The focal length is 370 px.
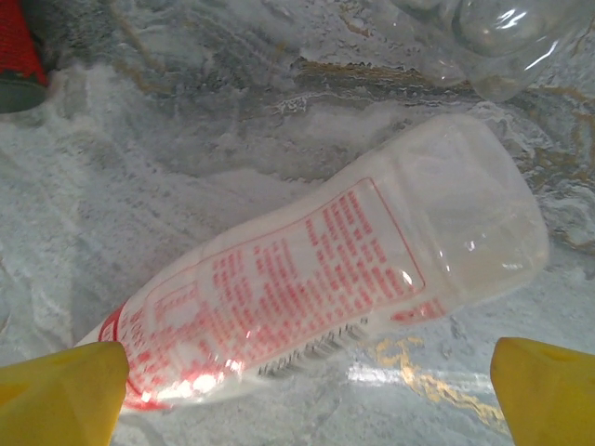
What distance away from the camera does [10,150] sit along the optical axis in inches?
6.66

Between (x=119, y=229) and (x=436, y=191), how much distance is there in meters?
0.139

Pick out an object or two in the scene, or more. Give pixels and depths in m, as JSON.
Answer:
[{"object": "red-labelled bottle", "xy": [316, 279], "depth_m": 0.101}]

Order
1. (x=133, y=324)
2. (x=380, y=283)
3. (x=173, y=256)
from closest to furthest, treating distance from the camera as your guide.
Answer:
1. (x=380, y=283)
2. (x=133, y=324)
3. (x=173, y=256)

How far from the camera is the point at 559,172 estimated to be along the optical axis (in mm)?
140

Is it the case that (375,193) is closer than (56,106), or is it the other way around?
(375,193)

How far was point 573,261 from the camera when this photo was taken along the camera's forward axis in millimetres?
143

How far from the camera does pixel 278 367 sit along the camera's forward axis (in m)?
0.110

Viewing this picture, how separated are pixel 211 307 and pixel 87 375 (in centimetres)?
3.7

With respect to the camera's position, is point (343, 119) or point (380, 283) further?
point (343, 119)

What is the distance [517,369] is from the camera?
83 millimetres

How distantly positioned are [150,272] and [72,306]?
0.045 m

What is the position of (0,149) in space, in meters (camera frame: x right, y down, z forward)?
(-0.142, -0.035, 0.170)

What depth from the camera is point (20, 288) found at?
6.97 inches

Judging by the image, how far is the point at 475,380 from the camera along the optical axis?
153mm

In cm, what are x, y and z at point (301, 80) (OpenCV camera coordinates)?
(0.0, -5.9, 14.9)

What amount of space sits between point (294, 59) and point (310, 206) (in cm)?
7.2

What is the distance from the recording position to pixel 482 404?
154 mm
